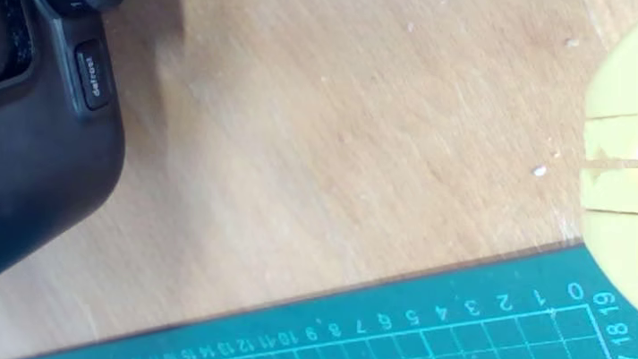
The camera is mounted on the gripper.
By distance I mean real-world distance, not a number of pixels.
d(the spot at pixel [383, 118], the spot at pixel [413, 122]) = 1.3 centimetres
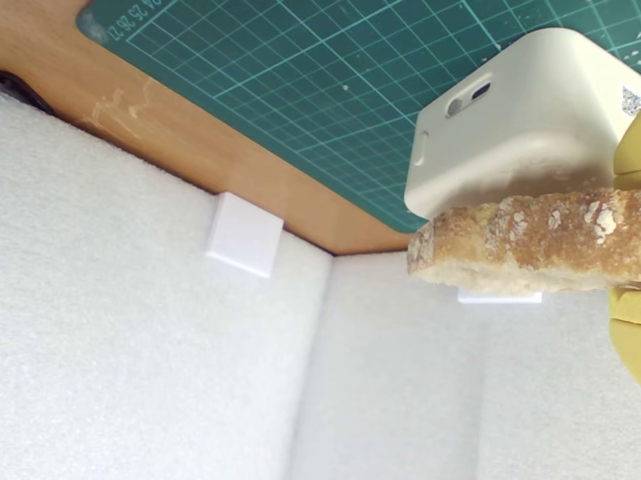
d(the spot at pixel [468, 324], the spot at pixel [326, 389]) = 17.2 centimetres
